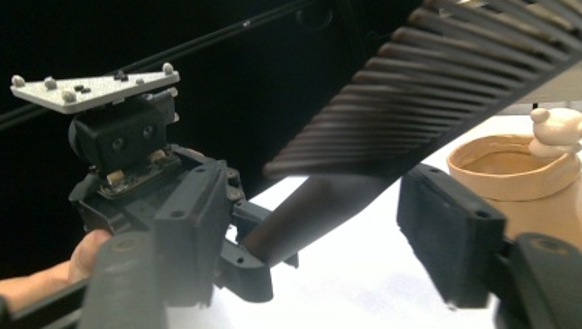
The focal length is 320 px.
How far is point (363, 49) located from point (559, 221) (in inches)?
50.86

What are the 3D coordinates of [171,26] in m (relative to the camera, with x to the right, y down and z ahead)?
(-0.415, -0.478, 1.072)

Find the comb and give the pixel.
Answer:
[444,85]

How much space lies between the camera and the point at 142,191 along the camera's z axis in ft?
0.57

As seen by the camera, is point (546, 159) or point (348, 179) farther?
point (546, 159)

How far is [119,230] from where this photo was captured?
0.15m

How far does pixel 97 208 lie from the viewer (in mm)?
158

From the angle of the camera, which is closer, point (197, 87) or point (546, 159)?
point (546, 159)

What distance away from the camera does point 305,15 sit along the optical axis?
1269 mm

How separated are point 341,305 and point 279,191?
279mm

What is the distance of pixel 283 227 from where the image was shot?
0.11 metres

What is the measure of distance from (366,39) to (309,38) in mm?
254

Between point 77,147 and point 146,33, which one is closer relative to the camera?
point 77,147

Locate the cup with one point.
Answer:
(529, 170)

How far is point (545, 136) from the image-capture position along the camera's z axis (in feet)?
0.68

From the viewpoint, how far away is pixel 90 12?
2.944 ft

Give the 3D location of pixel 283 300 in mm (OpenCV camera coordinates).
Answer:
(-7, 128, 294)

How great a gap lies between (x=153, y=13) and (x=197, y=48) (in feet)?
0.56

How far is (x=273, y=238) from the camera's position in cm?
11.7
